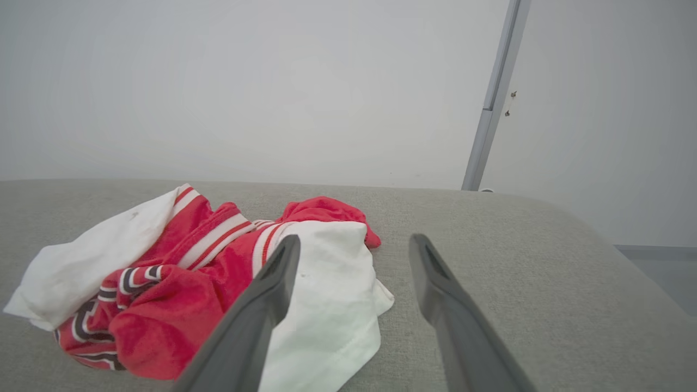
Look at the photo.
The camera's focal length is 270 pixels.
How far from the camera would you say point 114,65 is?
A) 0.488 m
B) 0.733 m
A
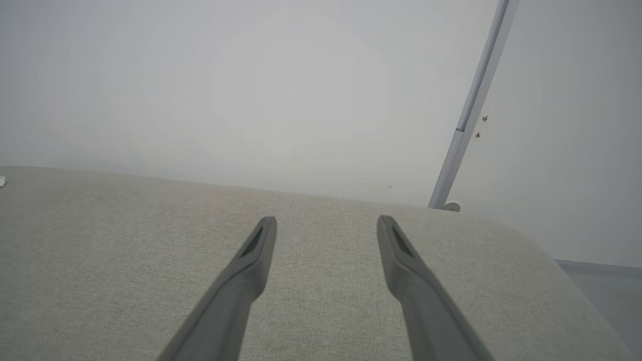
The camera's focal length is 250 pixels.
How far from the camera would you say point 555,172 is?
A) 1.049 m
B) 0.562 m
B
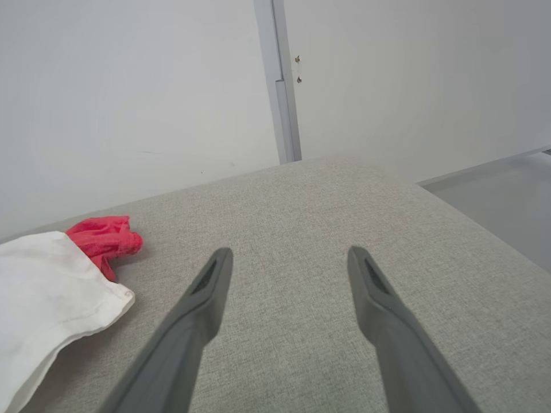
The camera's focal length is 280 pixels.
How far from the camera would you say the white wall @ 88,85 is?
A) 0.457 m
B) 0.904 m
A
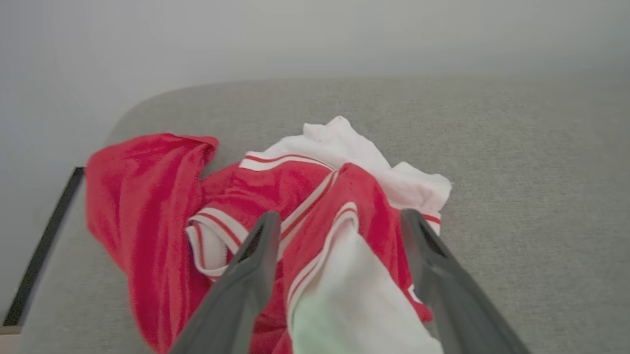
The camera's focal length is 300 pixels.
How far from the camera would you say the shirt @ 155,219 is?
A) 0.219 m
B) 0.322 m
A
